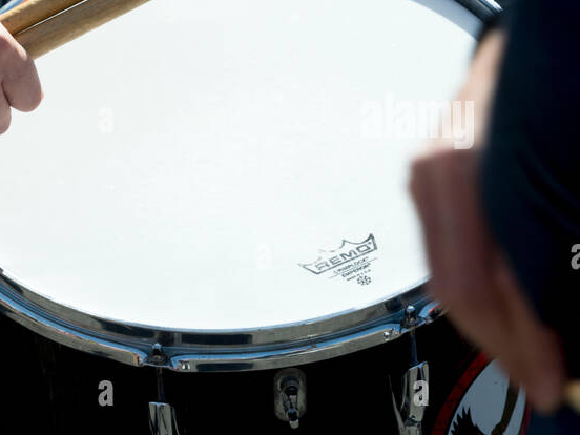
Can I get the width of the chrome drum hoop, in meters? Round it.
0.3 meters
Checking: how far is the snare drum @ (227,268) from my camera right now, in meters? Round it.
1.4 meters
